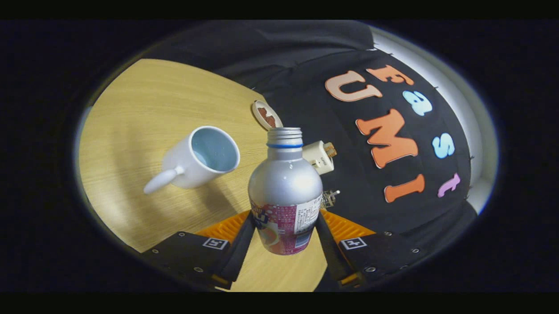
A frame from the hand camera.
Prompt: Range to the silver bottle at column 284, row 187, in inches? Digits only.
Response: 4.1

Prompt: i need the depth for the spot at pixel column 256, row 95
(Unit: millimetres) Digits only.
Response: 782

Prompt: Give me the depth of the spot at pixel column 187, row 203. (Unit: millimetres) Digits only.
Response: 177

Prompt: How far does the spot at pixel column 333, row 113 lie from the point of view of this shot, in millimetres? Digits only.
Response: 757

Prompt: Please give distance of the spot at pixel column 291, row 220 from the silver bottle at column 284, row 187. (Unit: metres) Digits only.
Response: 0.036

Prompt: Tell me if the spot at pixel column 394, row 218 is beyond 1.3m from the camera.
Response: No.

